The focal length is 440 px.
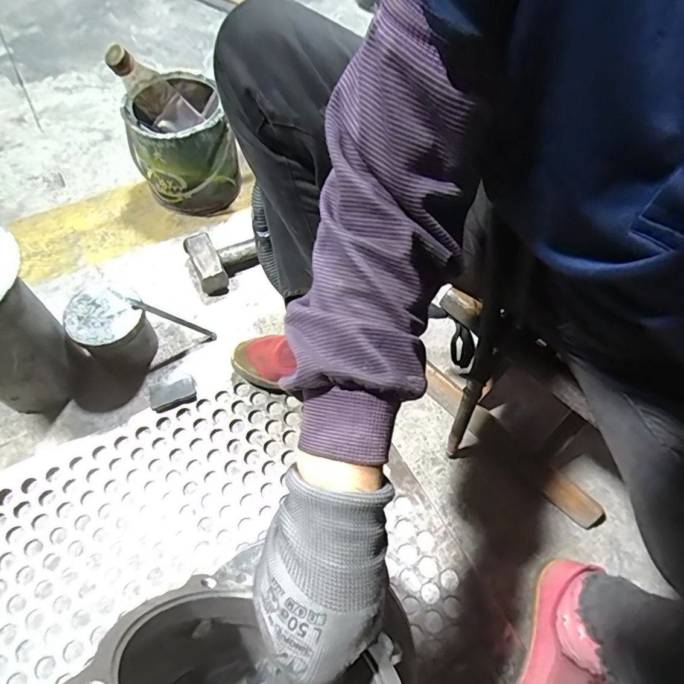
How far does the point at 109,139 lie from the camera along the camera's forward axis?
0.801 metres

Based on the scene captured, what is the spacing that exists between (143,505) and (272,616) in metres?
0.347

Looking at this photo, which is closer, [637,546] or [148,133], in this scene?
[637,546]

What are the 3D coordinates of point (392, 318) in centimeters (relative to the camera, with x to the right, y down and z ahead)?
(2.7, -1.3, 24.0)

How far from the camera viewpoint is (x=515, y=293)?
37.9 centimetres

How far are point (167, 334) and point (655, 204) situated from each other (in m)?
0.597

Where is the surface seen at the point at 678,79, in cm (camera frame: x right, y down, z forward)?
(12.3, -9.6, 16.3)

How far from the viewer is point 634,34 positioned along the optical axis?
0.533 ft

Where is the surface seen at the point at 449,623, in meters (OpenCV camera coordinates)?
(0.115, 0.303, 0.478)

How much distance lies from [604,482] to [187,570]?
51.5 centimetres

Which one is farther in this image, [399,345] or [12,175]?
[12,175]

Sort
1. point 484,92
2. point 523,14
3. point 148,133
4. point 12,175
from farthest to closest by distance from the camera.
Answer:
point 12,175, point 148,133, point 484,92, point 523,14

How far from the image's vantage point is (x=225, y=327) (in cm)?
65.7

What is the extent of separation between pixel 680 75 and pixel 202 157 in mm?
630

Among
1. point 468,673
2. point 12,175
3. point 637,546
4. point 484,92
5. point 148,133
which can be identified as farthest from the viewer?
point 12,175

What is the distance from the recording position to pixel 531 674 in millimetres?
427

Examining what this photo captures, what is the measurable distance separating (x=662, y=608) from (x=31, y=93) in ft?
3.639

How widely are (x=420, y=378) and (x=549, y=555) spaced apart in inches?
15.97

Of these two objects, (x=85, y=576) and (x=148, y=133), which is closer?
(x=85, y=576)

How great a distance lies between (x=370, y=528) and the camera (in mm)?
230

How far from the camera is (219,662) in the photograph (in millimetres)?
329

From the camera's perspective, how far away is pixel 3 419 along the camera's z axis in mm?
562

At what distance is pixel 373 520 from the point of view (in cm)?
23.1
